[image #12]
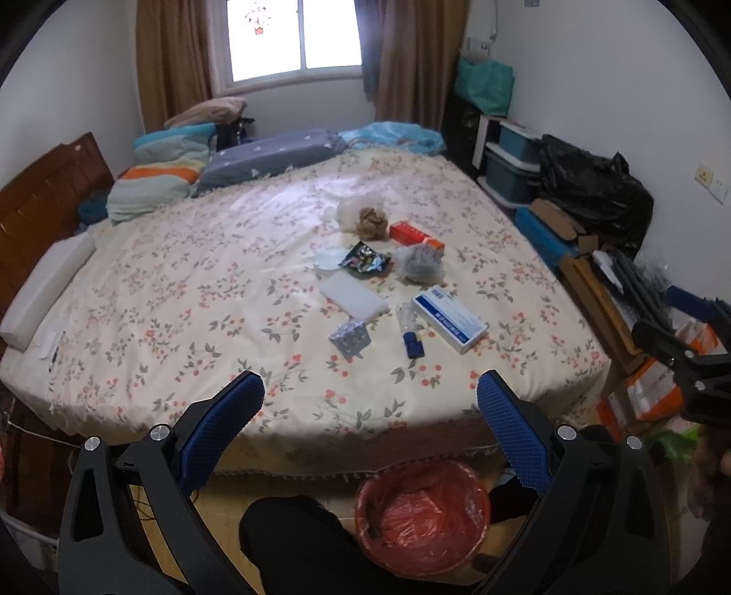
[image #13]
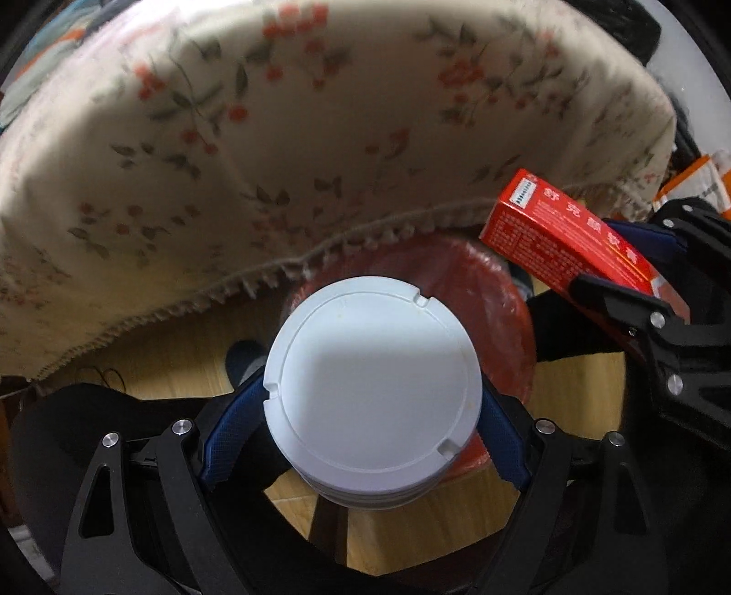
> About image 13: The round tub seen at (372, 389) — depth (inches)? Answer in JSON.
{"estimate_in": 3.6}
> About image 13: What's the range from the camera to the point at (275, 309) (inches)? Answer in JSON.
{"estimate_in": 23.4}
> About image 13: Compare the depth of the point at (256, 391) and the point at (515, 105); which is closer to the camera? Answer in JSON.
{"estimate": "point at (256, 391)"}
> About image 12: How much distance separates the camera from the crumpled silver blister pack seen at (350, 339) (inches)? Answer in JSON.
{"estimate_in": 17.5}
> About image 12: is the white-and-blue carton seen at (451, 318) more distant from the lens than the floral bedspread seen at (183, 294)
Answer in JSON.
{"estimate": false}
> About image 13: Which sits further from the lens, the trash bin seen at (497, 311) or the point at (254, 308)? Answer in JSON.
{"estimate": "point at (254, 308)"}
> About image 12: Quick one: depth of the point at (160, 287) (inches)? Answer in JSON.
{"estimate_in": 23.4}
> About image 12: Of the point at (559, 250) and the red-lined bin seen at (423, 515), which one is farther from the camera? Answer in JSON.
{"estimate": "point at (559, 250)"}
